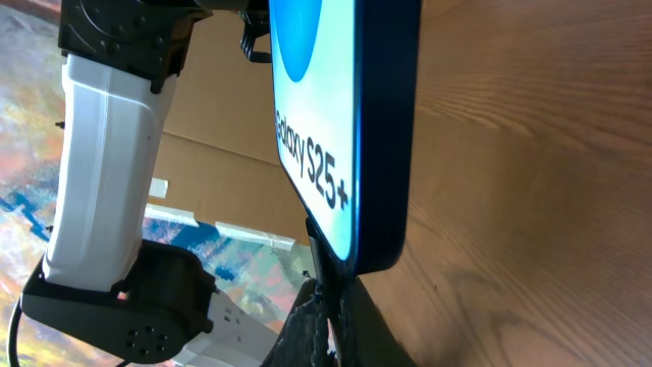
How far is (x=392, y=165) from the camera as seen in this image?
0.145 ft

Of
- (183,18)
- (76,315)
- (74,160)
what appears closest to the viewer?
(183,18)

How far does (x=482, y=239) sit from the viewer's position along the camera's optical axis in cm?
44.3

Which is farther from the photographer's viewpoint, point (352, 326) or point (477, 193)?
point (477, 193)

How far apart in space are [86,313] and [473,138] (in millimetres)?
525

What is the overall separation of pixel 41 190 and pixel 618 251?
1159 mm

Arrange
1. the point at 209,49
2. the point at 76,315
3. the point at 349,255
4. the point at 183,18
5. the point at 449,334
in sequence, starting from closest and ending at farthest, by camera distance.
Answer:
the point at 349,255
the point at 183,18
the point at 76,315
the point at 449,334
the point at 209,49

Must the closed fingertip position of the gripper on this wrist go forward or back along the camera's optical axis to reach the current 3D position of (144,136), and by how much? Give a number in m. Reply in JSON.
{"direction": "forward", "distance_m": 0.138}

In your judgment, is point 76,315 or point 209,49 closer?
point 76,315

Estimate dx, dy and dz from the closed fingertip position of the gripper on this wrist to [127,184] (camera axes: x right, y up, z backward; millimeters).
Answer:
(-144, 34, -147)

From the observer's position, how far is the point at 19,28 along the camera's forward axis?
0.772 metres

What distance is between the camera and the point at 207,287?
0.339m

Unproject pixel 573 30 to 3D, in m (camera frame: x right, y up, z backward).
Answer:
(0.305, 0.186, -0.400)

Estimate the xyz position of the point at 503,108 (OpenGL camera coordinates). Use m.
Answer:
(0.260, 0.106, -0.473)

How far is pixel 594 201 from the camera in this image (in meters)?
0.322

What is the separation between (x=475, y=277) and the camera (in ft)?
1.432

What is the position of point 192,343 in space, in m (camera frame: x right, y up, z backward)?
(-0.122, -0.150, -0.306)

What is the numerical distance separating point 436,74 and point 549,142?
343 mm

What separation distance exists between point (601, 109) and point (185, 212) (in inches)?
36.60

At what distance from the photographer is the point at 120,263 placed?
0.880 feet

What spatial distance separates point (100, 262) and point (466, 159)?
48.9cm

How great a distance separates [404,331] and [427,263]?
12.1 centimetres

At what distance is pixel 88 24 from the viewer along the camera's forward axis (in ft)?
0.625

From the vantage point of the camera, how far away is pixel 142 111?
0.733ft

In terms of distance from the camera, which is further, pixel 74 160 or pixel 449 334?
pixel 449 334

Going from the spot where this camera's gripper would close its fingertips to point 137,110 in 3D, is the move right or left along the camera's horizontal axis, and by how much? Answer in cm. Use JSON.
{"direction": "left", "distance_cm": 12.5}

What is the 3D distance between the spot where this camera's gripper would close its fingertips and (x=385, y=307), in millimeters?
576
